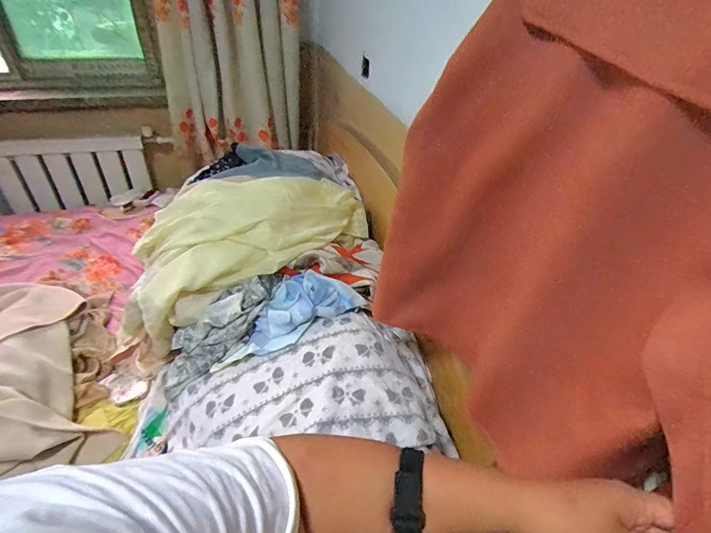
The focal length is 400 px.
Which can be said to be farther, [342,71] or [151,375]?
[342,71]

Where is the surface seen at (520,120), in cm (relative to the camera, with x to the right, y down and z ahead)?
(22.3, -19.7, 53.6)

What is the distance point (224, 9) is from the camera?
140.7 centimetres

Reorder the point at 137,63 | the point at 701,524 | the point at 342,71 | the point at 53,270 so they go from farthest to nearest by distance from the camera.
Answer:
the point at 342,71 > the point at 137,63 > the point at 53,270 > the point at 701,524

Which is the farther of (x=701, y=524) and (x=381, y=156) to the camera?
(x=381, y=156)

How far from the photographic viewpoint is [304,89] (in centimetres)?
181.9

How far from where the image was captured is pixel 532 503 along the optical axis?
32.9 cm

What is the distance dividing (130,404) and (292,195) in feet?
2.222

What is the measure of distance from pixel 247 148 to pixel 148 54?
806 mm

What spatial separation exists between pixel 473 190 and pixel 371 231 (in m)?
0.656

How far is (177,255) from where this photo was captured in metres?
0.975

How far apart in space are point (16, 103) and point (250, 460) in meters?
1.794

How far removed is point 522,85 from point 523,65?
2.4 centimetres

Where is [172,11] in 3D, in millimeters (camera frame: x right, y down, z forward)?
(-621, -862, 1341)

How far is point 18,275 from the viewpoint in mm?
1308

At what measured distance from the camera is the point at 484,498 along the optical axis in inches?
13.41

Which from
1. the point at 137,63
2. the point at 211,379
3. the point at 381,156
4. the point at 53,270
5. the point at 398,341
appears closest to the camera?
the point at 211,379

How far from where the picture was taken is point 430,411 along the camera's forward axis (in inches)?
33.37

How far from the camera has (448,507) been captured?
0.341 meters

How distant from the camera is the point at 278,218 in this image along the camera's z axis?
100.4 cm

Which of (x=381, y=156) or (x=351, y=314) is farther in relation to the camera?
(x=381, y=156)

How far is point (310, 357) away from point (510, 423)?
1.326 feet

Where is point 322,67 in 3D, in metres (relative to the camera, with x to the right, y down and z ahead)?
(-0.154, -0.914, 1.823)
